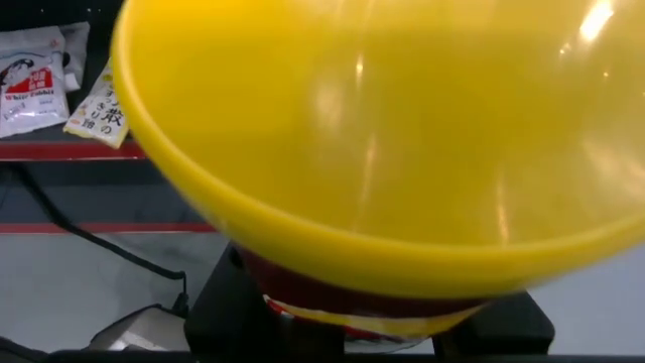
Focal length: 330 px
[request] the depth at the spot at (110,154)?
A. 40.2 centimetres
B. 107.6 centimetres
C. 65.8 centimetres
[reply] C
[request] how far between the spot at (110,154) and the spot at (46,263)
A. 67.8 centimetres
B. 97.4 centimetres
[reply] A
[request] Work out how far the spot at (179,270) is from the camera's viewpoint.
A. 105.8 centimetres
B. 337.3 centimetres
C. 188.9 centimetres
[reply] A
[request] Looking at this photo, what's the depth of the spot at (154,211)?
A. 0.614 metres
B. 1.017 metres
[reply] B
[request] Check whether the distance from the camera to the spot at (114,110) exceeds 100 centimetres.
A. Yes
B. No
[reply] B
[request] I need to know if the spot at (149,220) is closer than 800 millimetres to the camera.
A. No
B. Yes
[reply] A
